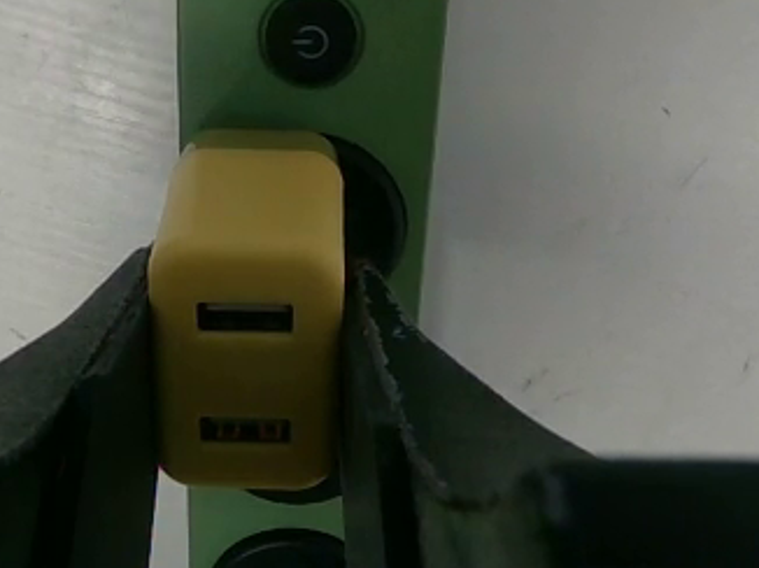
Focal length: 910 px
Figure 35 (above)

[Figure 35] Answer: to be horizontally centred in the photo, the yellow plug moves right.
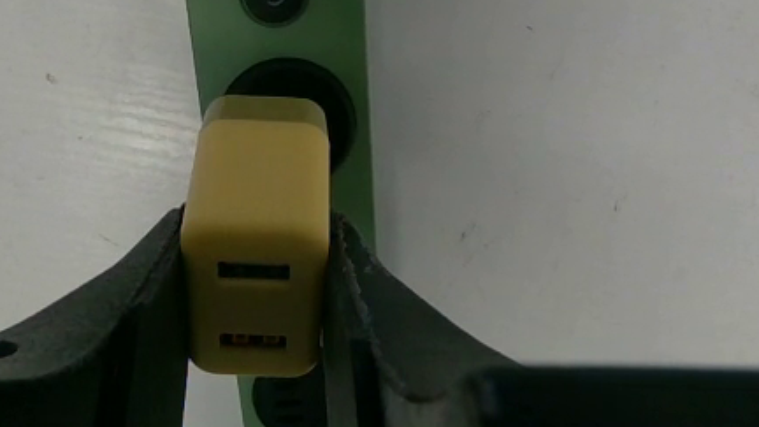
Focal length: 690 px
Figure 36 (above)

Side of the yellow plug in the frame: left.
